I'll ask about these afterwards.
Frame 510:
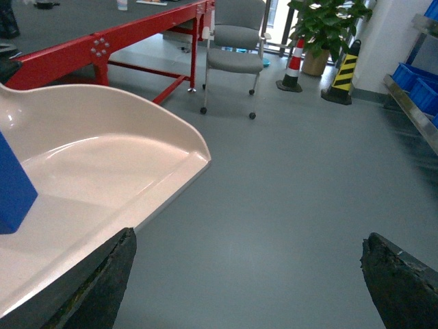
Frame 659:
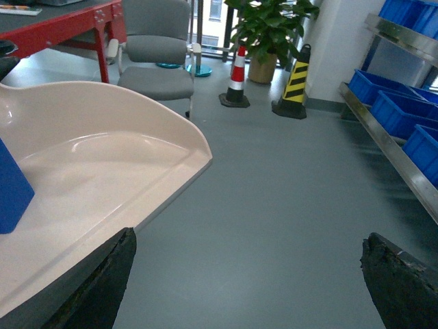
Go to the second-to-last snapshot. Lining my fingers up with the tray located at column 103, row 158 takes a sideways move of 138 mm to the left.
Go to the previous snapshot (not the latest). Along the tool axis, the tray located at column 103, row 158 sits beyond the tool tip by 178 mm.
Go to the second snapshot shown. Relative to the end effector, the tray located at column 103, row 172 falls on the left.
